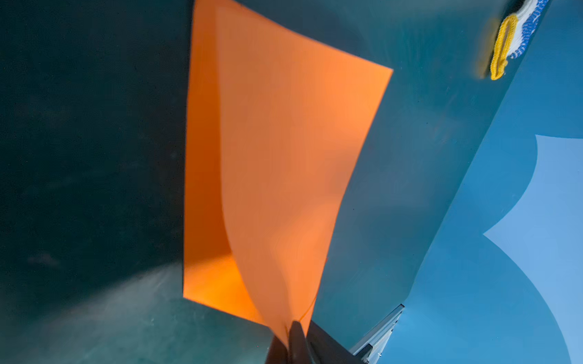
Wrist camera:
Question: Report the depth value at the green table at [68, 330]. In millimeters, please. Tell me briefly.
Answer: The depth is 74 mm.

Question: What's the z-distance of the spot at pixel [558, 304] from the camera, in millimeters? Tell me briefly.
Answer: Somewhere near 429 mm.

Question: Which one is closer up, the spot at pixel [341, 304] or the spot at pixel [111, 297]? Tell me briefly.
Answer: Looks like the spot at pixel [111, 297].

Question: The green table at [68, 330] and the spot at pixel [218, 262]: distance, in millimeters? Tell me briefly.
Answer: Close to 53 mm.

Question: Looking at this photo, what's the depth of the spot at pixel [468, 312], in millimeters? Tell me briefly.
Answer: About 503 mm from the camera.

